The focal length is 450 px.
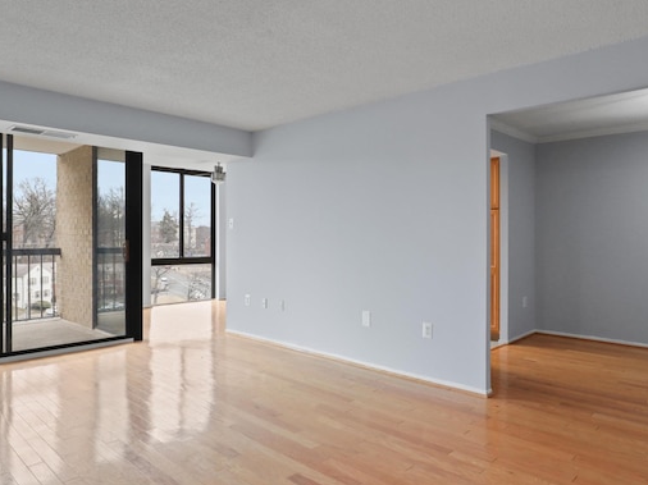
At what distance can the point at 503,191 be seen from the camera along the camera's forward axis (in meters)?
5.11

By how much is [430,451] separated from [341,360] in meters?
1.93

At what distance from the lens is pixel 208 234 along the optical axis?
906cm

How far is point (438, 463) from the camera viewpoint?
93.9 inches

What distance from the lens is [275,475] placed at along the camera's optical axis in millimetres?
2321

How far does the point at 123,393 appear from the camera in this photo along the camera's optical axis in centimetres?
360

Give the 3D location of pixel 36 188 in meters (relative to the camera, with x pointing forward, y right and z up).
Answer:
(4.80, -2.88, 0.54)

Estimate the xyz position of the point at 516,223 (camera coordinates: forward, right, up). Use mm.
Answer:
(5247, 2291, 228)

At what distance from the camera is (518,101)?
3219 millimetres

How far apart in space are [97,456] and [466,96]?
3.44m

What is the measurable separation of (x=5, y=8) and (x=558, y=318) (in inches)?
230

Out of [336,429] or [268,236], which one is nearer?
[336,429]

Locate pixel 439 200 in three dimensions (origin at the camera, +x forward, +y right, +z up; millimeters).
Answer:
(3677, 956, 347)

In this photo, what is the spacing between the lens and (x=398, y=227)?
3973 mm

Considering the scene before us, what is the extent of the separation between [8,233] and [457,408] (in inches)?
173

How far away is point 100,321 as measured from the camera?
5270 mm

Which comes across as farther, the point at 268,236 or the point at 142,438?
the point at 268,236

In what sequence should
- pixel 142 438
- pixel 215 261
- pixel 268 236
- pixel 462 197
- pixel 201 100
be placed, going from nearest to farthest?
pixel 142 438, pixel 462 197, pixel 201 100, pixel 268 236, pixel 215 261

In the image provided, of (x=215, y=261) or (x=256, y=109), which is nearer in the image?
(x=256, y=109)

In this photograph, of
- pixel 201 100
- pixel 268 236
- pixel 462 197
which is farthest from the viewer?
pixel 268 236

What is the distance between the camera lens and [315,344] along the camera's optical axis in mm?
4706

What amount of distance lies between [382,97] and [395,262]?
148 centimetres

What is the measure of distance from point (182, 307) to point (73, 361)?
131 inches
